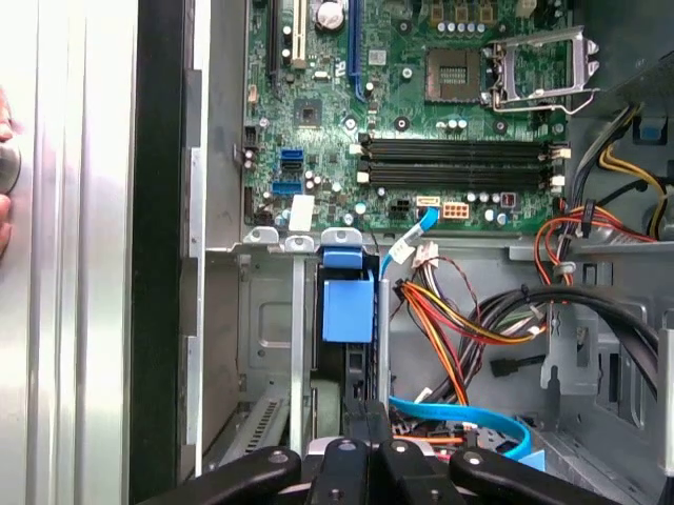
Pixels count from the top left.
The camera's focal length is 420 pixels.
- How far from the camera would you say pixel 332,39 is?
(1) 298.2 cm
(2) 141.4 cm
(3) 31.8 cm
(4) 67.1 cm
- 3
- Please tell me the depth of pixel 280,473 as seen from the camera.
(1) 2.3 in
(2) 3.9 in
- 2
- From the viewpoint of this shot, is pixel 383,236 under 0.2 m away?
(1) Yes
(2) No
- 2
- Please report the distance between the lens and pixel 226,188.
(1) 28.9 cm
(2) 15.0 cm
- 1
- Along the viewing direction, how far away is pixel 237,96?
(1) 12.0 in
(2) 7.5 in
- 1
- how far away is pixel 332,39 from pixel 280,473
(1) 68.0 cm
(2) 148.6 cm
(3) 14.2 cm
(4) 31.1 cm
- 4
